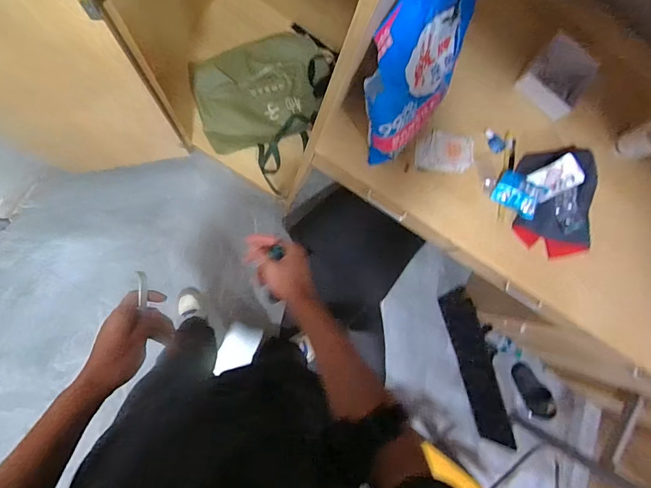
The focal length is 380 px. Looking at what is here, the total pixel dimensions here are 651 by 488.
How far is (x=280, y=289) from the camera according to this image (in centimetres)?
51.8

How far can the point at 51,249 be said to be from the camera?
129.1 centimetres

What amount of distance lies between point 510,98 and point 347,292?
840mm

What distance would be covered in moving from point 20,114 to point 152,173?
1.238ft

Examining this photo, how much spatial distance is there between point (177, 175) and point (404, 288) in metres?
0.912

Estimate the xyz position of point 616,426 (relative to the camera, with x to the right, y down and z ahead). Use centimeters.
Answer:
(87.4, 54.9, 115.2)

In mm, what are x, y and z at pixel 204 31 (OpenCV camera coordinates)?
(-417, -732, 1318)

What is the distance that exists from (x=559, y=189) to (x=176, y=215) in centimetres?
115.6

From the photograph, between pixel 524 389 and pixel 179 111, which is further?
pixel 524 389

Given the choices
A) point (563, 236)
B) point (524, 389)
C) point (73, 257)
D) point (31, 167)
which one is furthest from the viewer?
point (524, 389)

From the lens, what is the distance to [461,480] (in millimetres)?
1117

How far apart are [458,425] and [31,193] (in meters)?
1.684

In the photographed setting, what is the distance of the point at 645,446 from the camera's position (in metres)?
1.044

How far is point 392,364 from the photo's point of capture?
1427 millimetres

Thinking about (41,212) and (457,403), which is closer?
(41,212)

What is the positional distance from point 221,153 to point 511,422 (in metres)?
1.362

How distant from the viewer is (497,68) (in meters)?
0.799

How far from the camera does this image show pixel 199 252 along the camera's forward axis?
1381mm

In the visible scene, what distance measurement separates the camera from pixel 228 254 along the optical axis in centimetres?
138.9

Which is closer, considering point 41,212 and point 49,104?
point 49,104

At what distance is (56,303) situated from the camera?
1.300 m

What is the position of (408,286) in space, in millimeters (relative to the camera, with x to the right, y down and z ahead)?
(313, 162, 1448)

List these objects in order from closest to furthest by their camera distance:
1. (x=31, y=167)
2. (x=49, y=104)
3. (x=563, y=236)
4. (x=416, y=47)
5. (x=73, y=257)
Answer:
(x=416, y=47) < (x=563, y=236) < (x=49, y=104) < (x=31, y=167) < (x=73, y=257)
